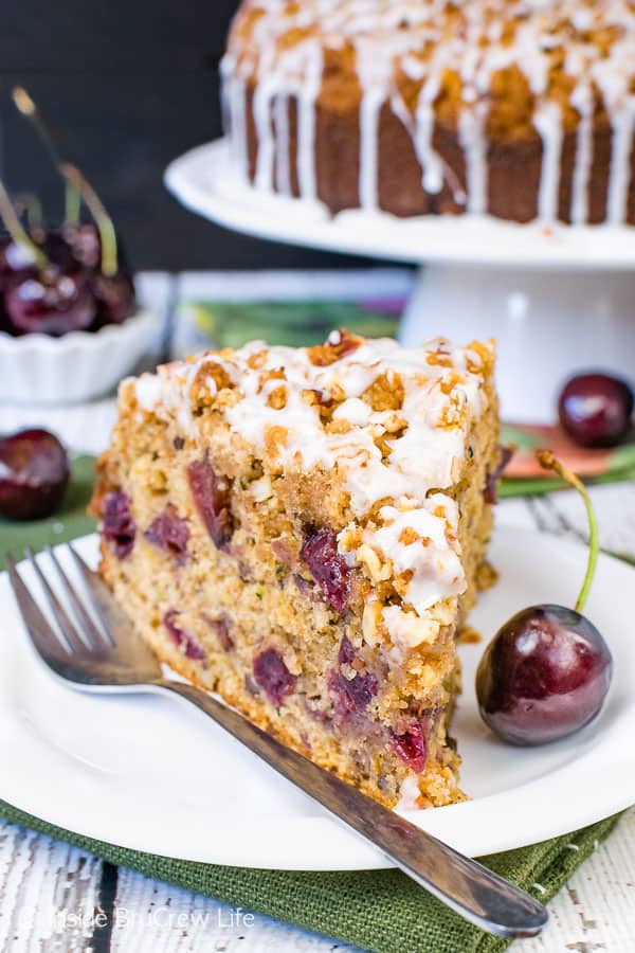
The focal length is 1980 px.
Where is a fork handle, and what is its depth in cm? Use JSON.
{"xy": [387, 832], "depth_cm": 35.8}
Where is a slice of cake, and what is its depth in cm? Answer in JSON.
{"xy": [311, 541], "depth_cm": 40.2}
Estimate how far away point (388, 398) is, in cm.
41.6
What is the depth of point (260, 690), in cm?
43.0
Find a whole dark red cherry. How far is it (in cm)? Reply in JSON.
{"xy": [546, 661], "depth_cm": 39.8}
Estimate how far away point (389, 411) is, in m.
0.41
